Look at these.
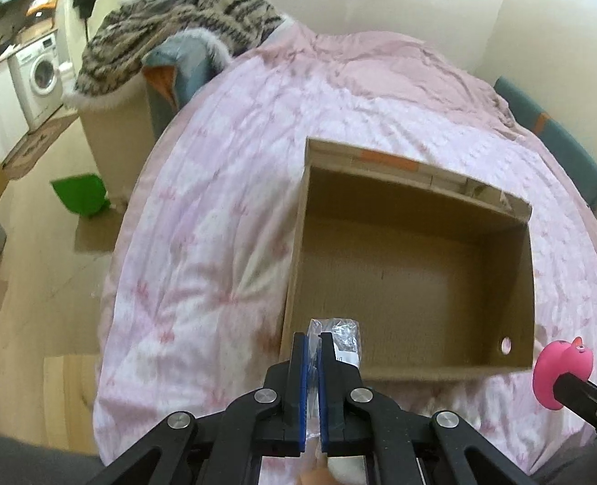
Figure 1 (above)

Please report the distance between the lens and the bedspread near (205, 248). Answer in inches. 13.5 inches.
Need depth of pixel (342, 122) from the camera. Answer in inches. 24.8 inches.
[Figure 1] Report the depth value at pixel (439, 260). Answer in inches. 13.6 inches.
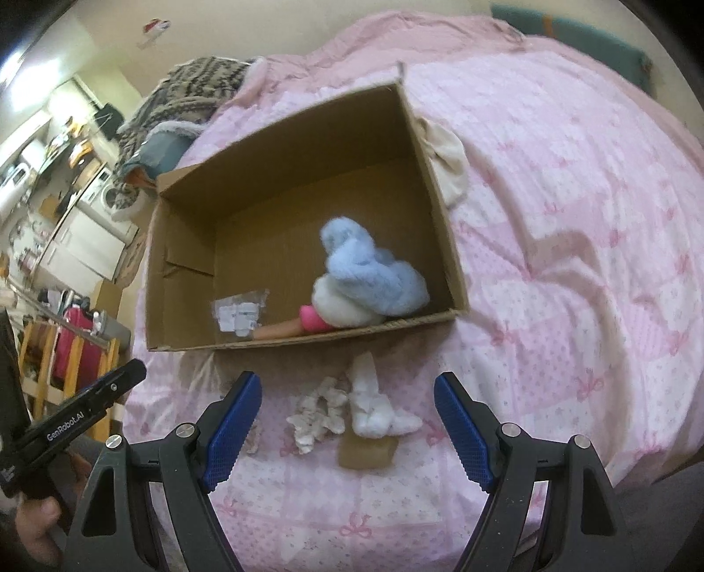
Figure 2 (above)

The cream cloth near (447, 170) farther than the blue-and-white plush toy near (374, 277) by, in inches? 3.7 inches.
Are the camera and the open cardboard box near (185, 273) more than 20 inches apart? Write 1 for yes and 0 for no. 0
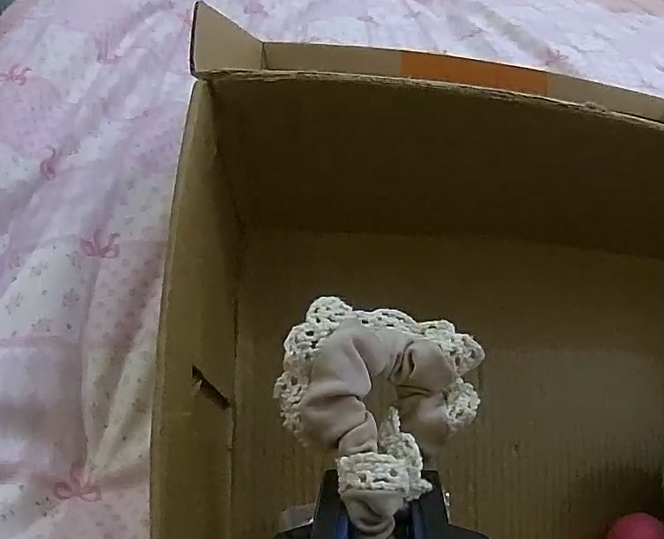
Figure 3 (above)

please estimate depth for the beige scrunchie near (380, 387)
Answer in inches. 4.6 inches.
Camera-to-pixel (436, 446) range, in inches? 4.5 inches.
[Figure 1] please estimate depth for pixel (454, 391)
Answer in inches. 10.6 inches.
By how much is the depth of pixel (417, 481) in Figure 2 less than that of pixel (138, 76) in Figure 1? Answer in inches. 13.5 inches.
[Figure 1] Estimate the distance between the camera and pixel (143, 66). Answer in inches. 13.9 inches.
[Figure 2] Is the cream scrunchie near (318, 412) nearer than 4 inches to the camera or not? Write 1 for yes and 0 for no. 0
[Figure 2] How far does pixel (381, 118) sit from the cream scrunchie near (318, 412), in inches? 9.9 inches.
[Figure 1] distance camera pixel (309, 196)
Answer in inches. 12.2 inches.
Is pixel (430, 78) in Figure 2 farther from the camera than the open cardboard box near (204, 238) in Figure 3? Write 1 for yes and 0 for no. 1
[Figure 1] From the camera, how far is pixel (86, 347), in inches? 26.5 inches.
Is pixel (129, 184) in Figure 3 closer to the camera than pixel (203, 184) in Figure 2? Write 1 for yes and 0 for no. 0
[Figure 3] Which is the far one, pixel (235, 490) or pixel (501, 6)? Pixel (501, 6).
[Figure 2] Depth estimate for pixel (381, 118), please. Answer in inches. 7.7 inches.
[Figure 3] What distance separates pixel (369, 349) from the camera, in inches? 4.5 inches.
